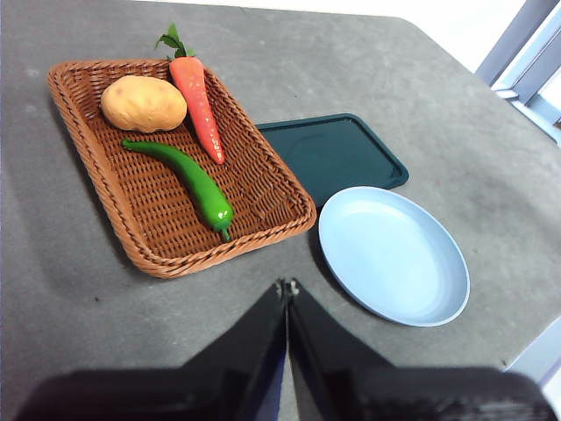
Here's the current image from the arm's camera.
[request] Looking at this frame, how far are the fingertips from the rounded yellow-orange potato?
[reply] Roughly 38.1 centimeters
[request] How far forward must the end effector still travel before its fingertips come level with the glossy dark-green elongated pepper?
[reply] Roughly 32.3 centimeters
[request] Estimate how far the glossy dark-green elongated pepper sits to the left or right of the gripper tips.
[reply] Left by 12.0 centimeters
